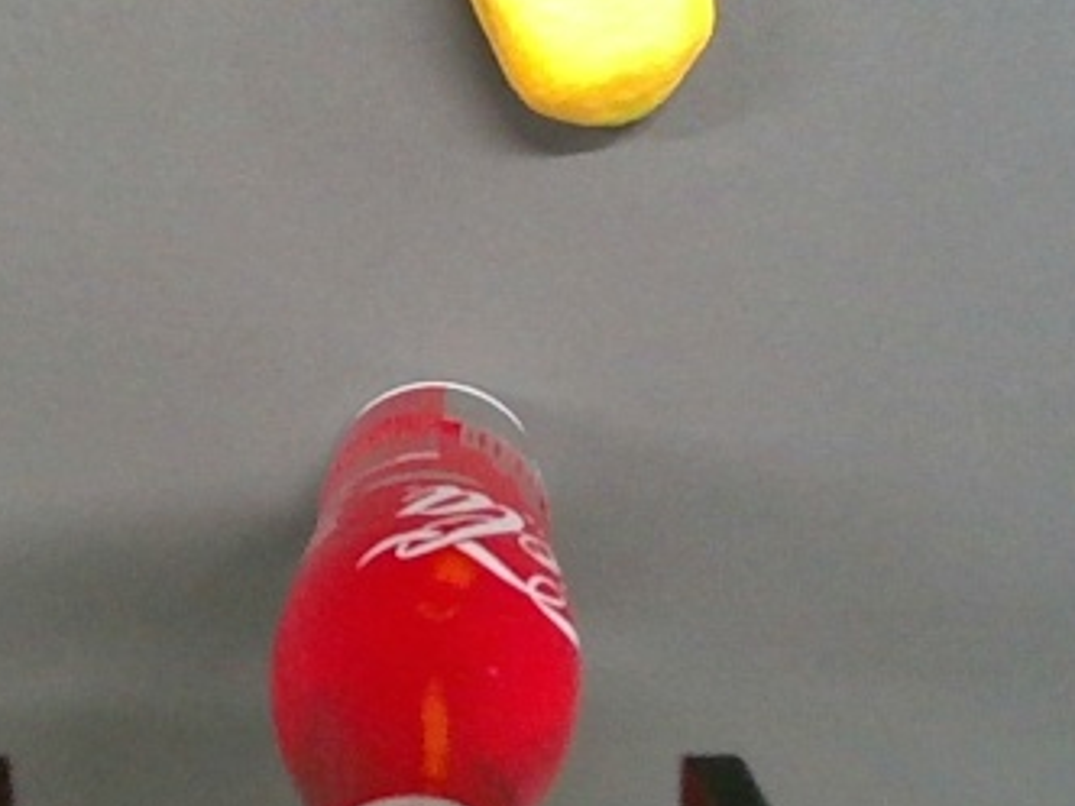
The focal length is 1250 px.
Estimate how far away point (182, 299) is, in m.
0.305
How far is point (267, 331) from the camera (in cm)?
30.7
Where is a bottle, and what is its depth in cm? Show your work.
Position in the image: (429, 652)
Edges: (280, 746), (568, 746)
Apparent size = 568 - 280 = 288 px
Real size ≈ 4.2 cm
Distance = focal length · real size / apparent size = 1250 · 4.2 / 288 = 18.2 cm
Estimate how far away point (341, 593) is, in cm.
19.2
